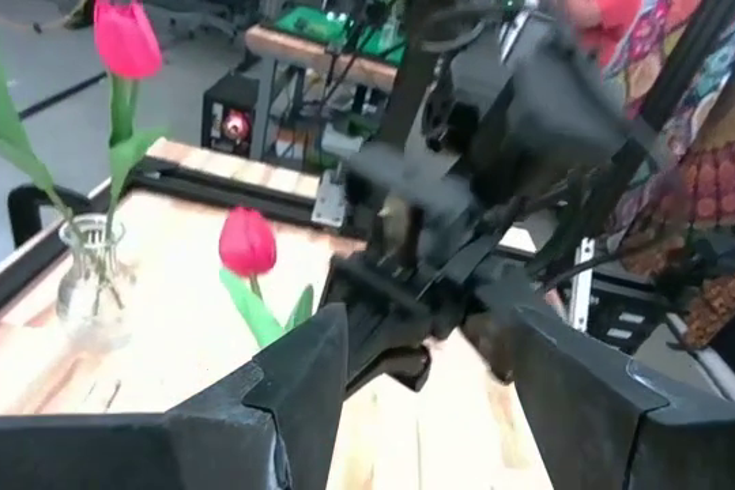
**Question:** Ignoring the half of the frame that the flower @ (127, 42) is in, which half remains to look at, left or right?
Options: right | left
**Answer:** right

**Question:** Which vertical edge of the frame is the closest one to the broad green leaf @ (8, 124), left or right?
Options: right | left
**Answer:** left

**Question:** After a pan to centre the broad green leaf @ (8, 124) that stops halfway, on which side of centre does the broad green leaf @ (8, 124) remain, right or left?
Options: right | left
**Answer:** left

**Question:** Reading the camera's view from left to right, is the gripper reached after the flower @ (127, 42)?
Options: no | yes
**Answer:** yes

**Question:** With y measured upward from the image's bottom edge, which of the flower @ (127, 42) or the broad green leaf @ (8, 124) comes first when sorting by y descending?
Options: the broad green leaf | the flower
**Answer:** the flower

